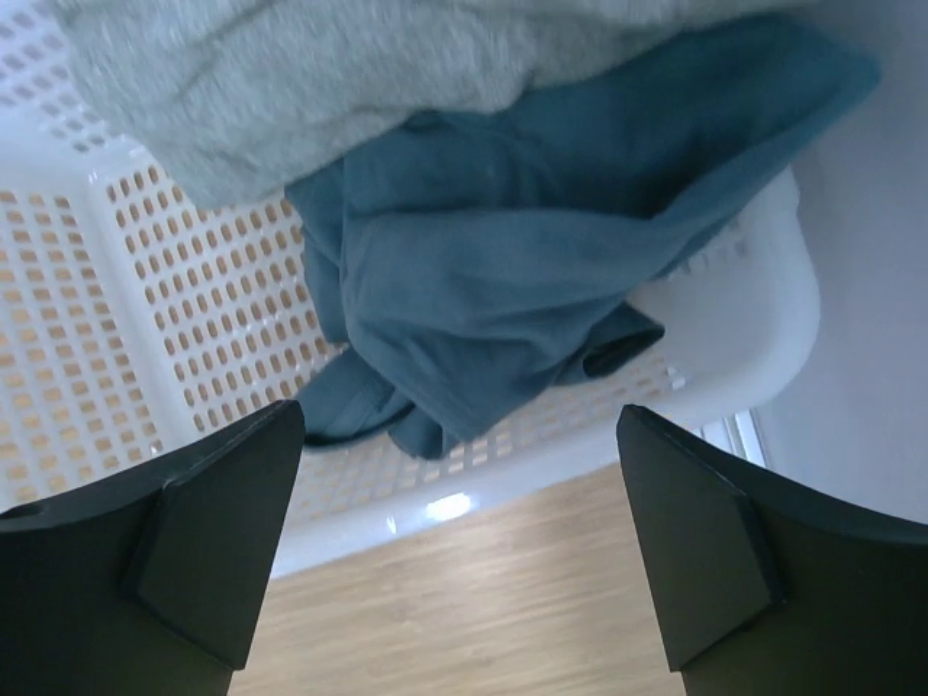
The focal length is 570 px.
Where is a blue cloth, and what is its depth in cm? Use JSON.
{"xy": [482, 245], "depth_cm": 20.9}
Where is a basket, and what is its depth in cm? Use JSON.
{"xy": [160, 319], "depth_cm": 32.8}
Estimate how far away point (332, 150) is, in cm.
26.0
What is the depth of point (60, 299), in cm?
28.9
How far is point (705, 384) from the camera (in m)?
0.21
